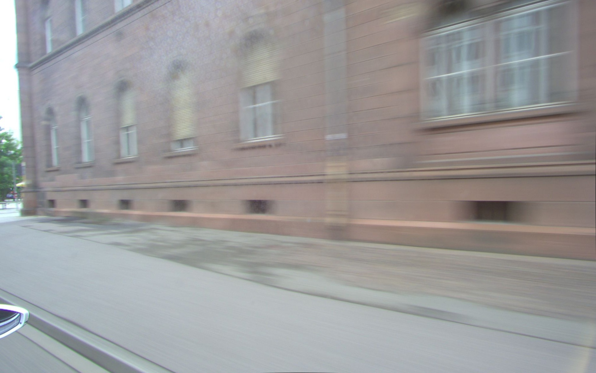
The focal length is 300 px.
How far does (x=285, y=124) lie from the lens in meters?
7.51

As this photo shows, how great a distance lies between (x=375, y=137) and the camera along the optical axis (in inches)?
249

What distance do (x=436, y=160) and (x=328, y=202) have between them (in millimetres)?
2349

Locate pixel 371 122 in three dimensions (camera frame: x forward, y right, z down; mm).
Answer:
(6378, 1534, -1392)

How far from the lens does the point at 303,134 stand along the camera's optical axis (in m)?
7.22

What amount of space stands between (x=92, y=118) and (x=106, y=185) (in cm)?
281

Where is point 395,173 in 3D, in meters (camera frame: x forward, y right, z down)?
(6.13, 1.96, -0.37)

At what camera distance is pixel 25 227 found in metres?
10.2

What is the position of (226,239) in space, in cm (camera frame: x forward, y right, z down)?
(715, -169, 106)

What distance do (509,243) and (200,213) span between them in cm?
756

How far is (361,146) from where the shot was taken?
651cm

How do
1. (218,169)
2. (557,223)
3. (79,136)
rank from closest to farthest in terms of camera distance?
(557,223), (218,169), (79,136)

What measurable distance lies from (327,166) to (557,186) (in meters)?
4.06

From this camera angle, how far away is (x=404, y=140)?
6031 millimetres

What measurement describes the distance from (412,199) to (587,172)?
2.52m

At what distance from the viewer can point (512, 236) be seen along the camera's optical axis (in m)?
4.98

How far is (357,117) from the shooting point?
6518 mm

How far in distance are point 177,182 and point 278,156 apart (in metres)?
3.95

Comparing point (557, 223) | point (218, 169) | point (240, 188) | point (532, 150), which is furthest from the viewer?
point (218, 169)

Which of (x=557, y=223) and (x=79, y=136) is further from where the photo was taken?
(x=79, y=136)

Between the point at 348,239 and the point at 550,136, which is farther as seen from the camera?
the point at 348,239

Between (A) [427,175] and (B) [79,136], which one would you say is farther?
(B) [79,136]

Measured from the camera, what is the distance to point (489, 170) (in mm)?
5257
